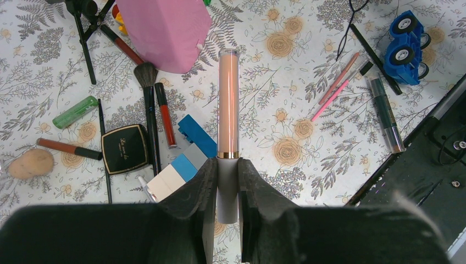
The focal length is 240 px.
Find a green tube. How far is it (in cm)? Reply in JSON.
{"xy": [72, 115], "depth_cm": 35.7}
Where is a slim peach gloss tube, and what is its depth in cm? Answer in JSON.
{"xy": [228, 77], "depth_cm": 14.3}
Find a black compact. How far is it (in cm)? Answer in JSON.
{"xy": [125, 152], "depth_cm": 33.7}
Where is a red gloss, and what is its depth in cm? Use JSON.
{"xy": [164, 108], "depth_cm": 35.6}
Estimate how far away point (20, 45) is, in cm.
40.2
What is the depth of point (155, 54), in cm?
34.0
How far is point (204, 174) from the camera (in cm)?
10.9
